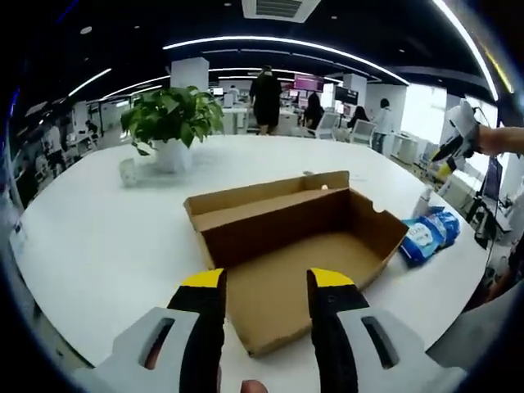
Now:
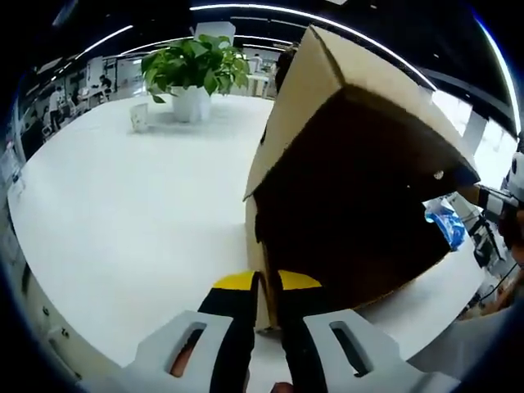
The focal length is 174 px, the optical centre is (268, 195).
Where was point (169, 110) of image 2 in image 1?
[154, 162]
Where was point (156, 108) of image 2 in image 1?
[142, 160]
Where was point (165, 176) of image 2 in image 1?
[159, 231]
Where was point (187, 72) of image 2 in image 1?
[164, 125]
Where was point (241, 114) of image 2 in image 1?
[221, 156]
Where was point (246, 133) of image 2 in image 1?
[227, 178]
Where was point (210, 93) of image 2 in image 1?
[188, 145]
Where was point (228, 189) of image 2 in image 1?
hidden
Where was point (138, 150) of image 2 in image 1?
[131, 206]
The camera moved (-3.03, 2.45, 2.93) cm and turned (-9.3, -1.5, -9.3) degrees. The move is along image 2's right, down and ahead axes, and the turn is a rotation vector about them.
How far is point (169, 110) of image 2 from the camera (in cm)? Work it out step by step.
Same point in image 1: (154, 162)
Lens distortion: too large to triangulate
Estimated depth ≈ 58.1 cm
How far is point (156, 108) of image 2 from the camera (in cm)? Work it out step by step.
Same point in image 1: (142, 160)
Lens distortion: too large to triangulate
Estimated depth ≈ 60.8 cm
